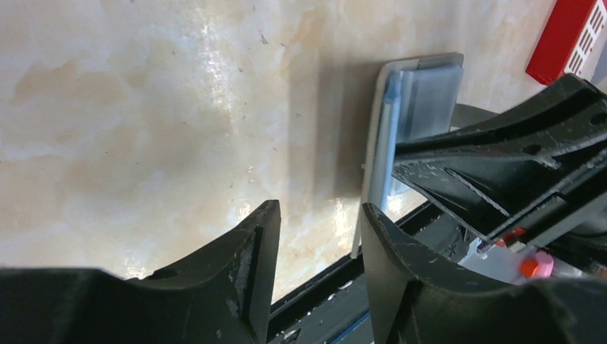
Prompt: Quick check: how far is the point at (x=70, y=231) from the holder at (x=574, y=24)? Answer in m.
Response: Best guess: 0.439 meters.

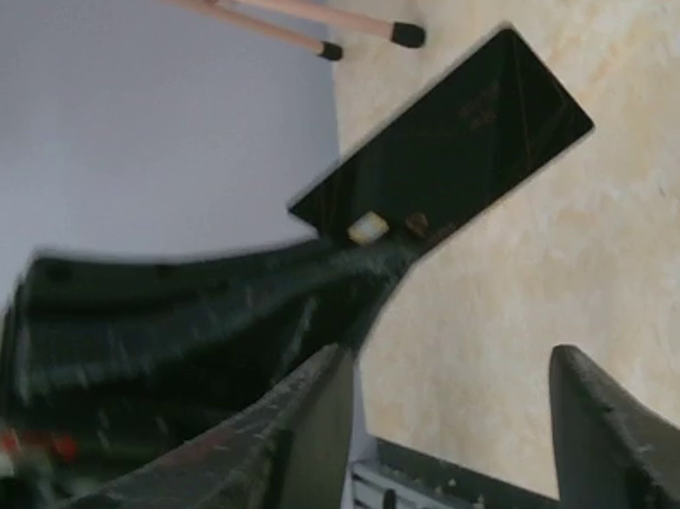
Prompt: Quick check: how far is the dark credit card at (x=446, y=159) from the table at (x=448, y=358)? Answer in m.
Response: Best guess: 0.405 meters.

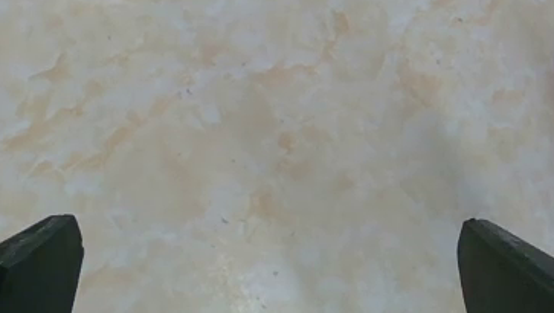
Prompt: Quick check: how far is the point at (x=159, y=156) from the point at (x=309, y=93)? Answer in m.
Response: Best guess: 0.121 meters.

